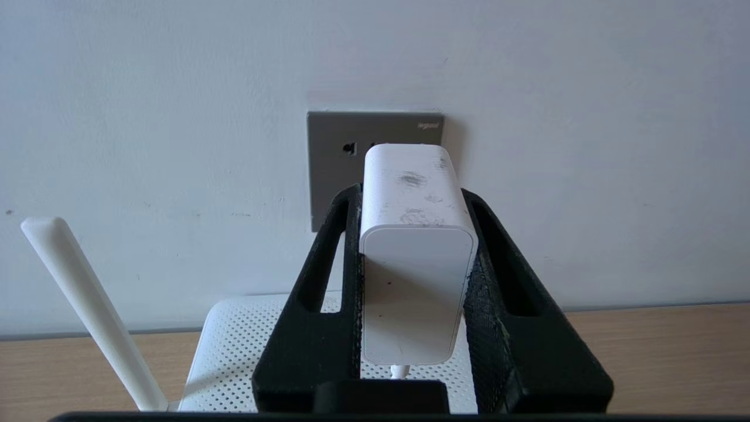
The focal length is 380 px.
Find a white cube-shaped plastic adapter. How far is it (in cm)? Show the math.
Location: (416, 258)
Opposite edges: (363, 256), (474, 258)
Apparent size = sqrt((474 - 363)**2 + (258 - 256)**2) = 111 px
True size ~ 3.0 cm
Depth = focal length * true size / apparent size = 380 * 3.0 / 111 = 10.3 cm
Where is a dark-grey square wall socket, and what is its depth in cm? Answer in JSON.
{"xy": [336, 163], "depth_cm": 25.4}
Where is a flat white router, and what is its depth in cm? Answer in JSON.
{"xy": [235, 352], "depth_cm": 28.8}
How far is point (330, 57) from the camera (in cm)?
22.5
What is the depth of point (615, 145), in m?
0.279
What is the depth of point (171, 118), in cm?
23.4
